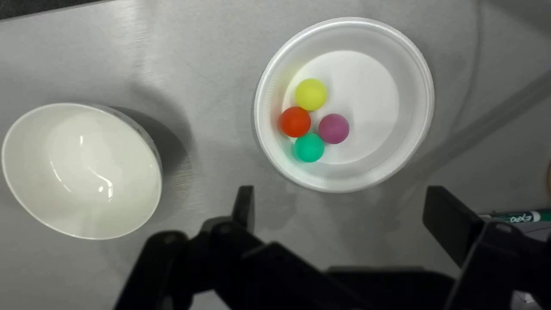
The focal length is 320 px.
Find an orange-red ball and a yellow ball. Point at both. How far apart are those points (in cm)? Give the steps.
Orange-red ball: pixel (295, 122), depth: about 38.4 cm
Yellow ball: pixel (310, 94), depth: about 38.3 cm
Gap across the image: about 3.8 cm
Depth gap = 38.4 - 38.3 = 0.1 cm
Total distance = sqrt(gap across the image^2 + depth gap^2) = sqrt(3.8^2 + 0.1^2) = 3.8 cm
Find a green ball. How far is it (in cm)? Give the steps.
Position in the image: (308, 147)
Opposite edges: (294, 156), (322, 141)
Apparent size = sqrt((322 - 294)^2 + (156 - 141)^2) = 32 px
Physical size: about 4.0 cm
Distance = focal length * physical size / apparent size = 320 * 4.0 / 32 = 40.0 cm
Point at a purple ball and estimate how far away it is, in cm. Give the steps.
Position in the image: (334, 129)
Opposite edges: (318, 128), (349, 128)
Apparent size = 349 - 318 = 31 px
Physical size: about 3.8 cm
Distance = focal length * physical size / apparent size = 320 * 3.8 / 31 = 39.2 cm
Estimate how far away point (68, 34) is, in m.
0.376
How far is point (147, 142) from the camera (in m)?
0.351
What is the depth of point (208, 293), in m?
0.522
